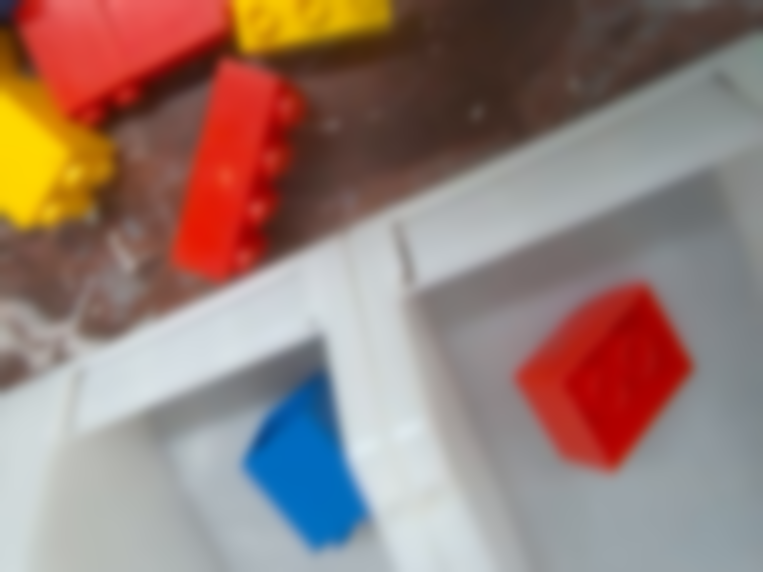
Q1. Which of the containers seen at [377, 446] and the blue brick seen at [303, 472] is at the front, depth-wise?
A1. the containers

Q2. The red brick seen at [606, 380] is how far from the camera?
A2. 16.3 centimetres

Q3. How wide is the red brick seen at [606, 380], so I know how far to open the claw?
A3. 5.2 centimetres

